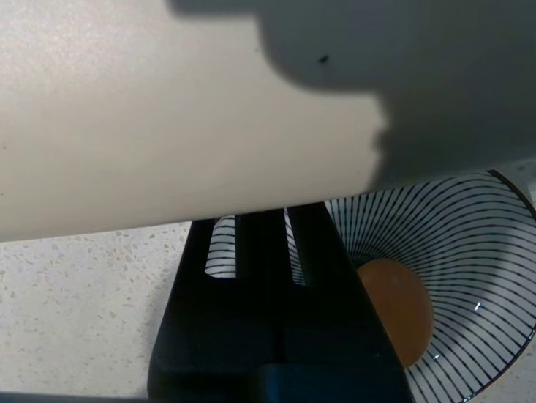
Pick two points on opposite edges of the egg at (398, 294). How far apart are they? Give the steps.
True size ≈ 5.0 cm
Endpoints: (381, 259), (425, 350)
Size in the image = √((425 - 381)² + (350 - 259)²) = 101 px
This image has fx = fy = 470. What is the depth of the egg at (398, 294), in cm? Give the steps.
Distance = focal length · true size / size in the image = 470 · 5.0 / 101 = 23.3 cm
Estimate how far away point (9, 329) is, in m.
0.277
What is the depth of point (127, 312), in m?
0.272
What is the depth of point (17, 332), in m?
0.278
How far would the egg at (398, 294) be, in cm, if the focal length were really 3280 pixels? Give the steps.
Distance = focal length · true size / size in the image = 3280 · 5.0 / 101 = 162.4 cm
